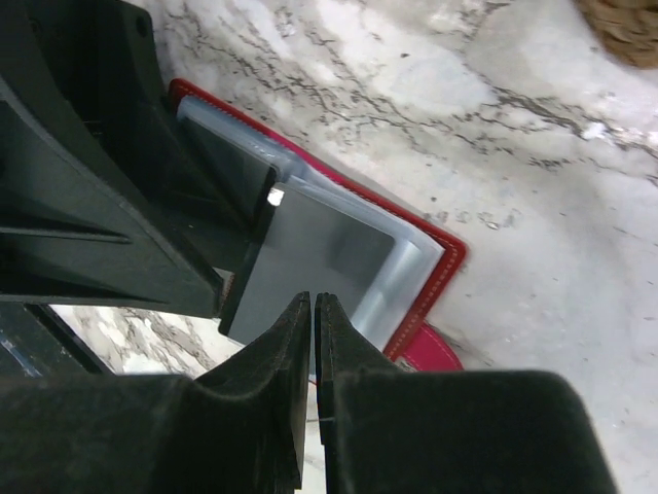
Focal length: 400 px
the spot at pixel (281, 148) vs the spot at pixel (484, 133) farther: the spot at pixel (281, 148)
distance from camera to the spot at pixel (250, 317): 7 inches
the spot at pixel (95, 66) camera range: 6 inches
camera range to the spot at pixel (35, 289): 5 inches
